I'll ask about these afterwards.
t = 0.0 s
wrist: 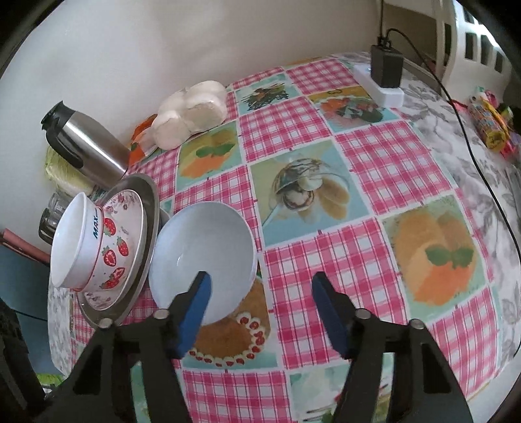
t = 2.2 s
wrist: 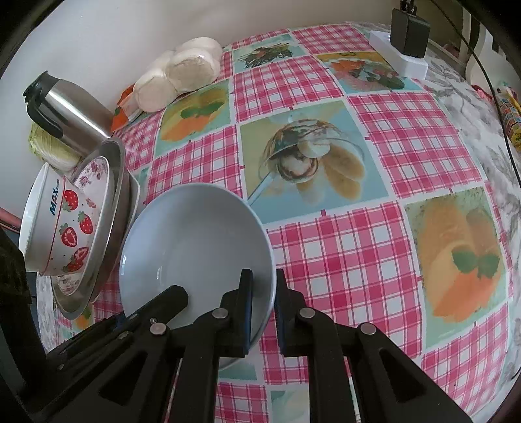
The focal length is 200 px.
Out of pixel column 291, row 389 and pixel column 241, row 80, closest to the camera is pixel column 291, row 389.
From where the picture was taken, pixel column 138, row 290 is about 12.5 cm away.
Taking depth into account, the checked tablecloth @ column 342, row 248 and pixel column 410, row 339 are 9.3 cm apart.
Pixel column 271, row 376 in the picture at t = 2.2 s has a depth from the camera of 11.7 cm.
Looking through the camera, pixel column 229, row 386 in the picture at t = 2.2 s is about 12.2 cm away.
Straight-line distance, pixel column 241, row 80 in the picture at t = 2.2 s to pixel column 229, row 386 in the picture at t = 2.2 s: 34.8 cm.
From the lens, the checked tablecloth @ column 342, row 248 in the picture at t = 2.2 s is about 13.2 cm away.
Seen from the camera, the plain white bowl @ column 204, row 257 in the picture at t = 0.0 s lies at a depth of 19.5 cm.
